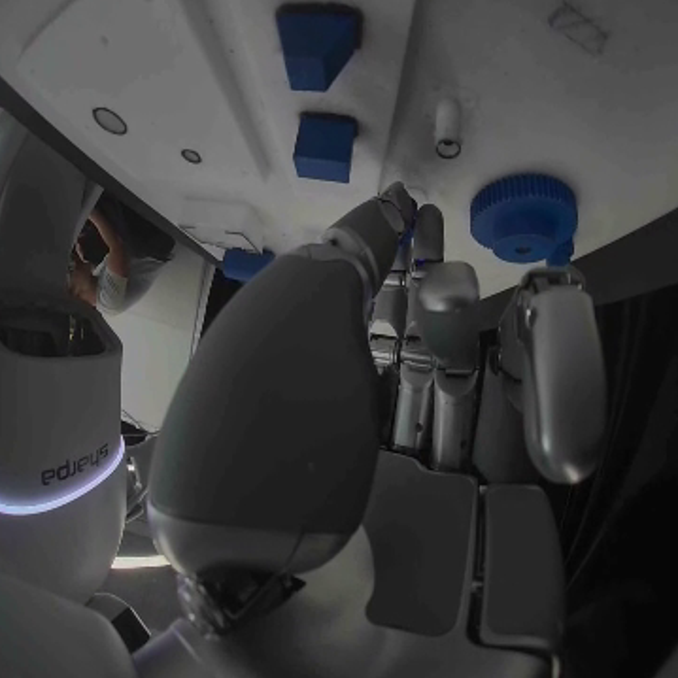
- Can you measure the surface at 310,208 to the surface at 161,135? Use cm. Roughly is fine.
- approx 11 centimeters
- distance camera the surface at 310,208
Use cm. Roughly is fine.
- Depth: 18 centimeters.
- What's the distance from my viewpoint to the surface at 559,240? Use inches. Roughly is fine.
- It's 4 inches away.
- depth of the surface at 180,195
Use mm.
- About 187 millimeters.
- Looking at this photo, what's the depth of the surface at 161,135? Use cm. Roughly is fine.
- I'd estimate 10 centimeters.
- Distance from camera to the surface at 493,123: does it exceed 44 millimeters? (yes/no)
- yes
